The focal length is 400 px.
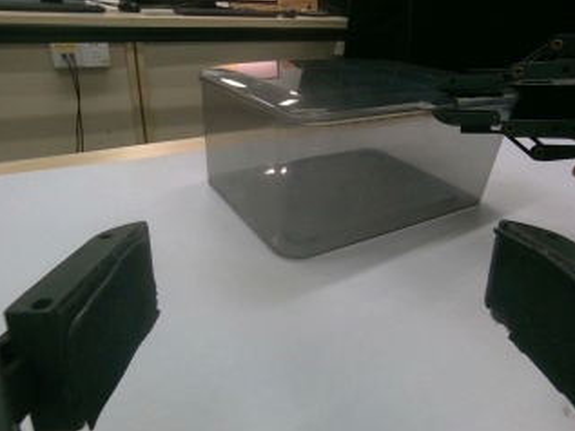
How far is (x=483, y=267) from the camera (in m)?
0.289

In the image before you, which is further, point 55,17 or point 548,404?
point 55,17

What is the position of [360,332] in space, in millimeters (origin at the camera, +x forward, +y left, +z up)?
(227, -41, -67)

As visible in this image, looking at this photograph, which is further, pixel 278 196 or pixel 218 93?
pixel 218 93

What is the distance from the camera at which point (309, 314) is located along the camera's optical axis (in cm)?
23.6

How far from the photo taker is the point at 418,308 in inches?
9.71

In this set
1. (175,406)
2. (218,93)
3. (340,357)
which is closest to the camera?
(175,406)

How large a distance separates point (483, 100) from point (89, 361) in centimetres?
27.1

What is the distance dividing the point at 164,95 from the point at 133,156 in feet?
3.696

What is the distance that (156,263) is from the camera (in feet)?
0.884

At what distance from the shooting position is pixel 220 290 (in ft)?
0.817

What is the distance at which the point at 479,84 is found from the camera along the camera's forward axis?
0.843 feet

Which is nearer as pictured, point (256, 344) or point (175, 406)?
point (175, 406)

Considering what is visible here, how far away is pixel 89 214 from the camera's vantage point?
317mm

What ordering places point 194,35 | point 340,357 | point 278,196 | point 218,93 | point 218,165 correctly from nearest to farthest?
point 340,357 → point 278,196 → point 218,93 → point 218,165 → point 194,35

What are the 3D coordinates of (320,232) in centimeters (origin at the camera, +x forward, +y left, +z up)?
(27.6, -2.3, -1.2)

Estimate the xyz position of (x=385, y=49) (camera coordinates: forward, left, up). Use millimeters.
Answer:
(1474, -365, 620)

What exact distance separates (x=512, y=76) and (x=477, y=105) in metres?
0.025

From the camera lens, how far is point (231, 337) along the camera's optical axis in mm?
217

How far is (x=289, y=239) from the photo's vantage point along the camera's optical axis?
0.273 meters

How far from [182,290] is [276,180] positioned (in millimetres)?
93

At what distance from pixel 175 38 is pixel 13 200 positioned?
88.3 cm

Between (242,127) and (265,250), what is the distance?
0.091 m
